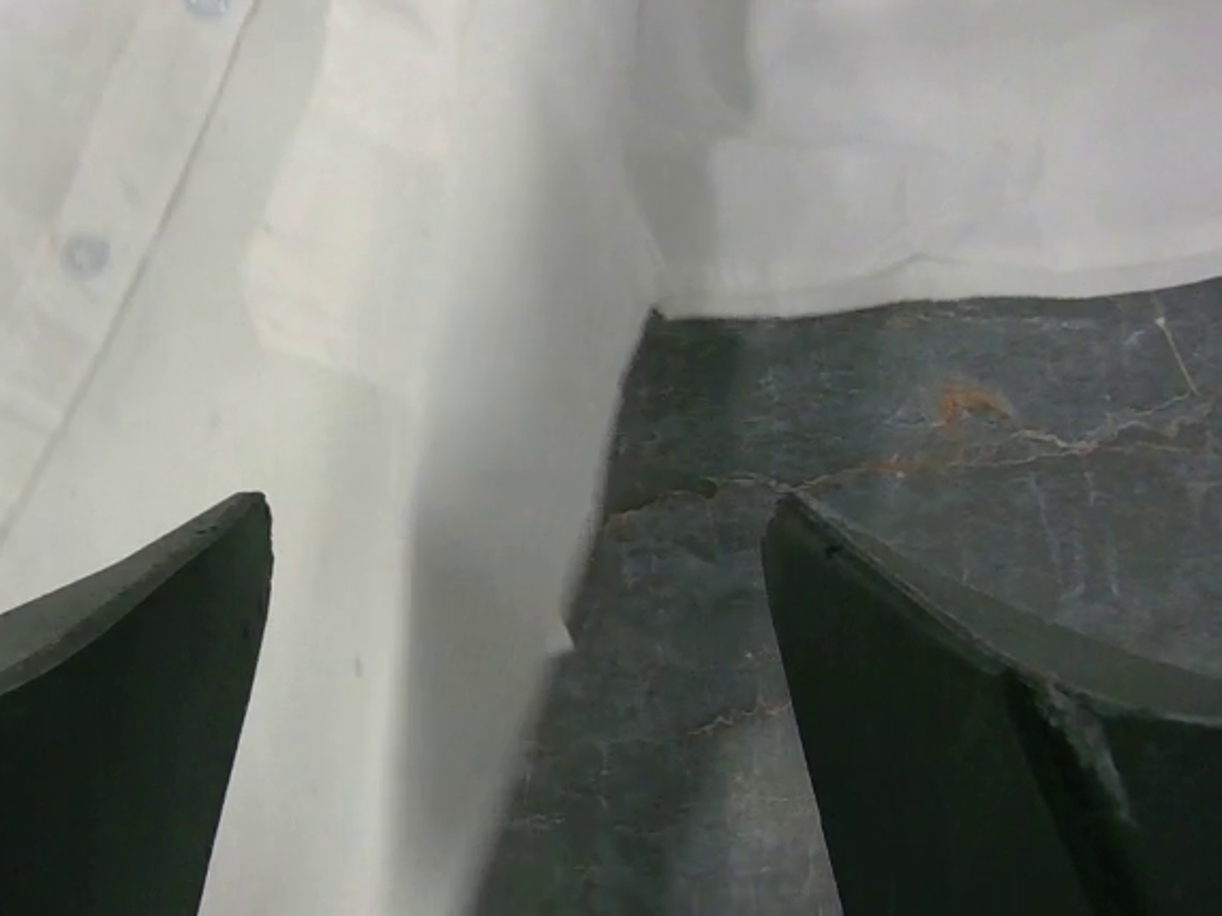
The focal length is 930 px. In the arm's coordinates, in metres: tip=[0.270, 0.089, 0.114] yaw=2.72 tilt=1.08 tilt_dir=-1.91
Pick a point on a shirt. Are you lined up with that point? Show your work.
Shirt: pixel (52, 210)
Spot straight below the gripper: (581, 539)
Error right in the picture ≈ -0.154 m
Error up in the picture ≈ 0.096 m
Picture right, in the arm's axes = (cos(yaw), sin(yaw)) = (cos(2.72), sin(2.72)) = (-0.912, 0.409)
Picture up, in the arm's axes = (-sin(yaw), cos(yaw)) = (-0.409, -0.912)
Move = error right × picture right + error up × picture up = -0.154 × (-0.912, 0.409) + 0.096 × (-0.409, -0.912) = (0.101, -0.151) m
Target = tip + move = (0.270, 0.089) + (0.101, -0.151) = (0.371, -0.062) m
Distance to move = √(0.101² + (-0.151)²) = 0.182 m
Lined up (within 0.02 m)? 0.182 ≥ 0.02, so no
